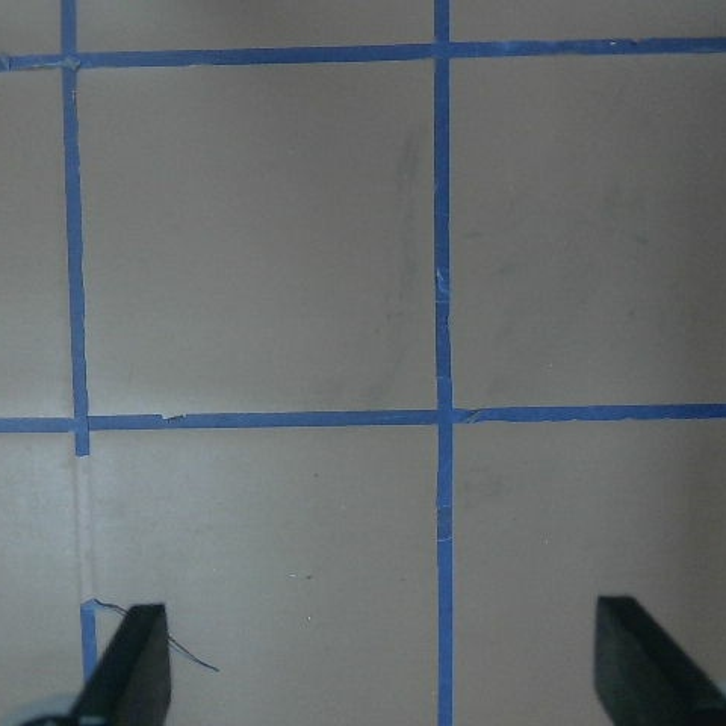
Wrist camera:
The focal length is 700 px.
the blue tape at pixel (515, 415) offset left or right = 0.112 m right
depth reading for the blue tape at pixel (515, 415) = 0.470 m
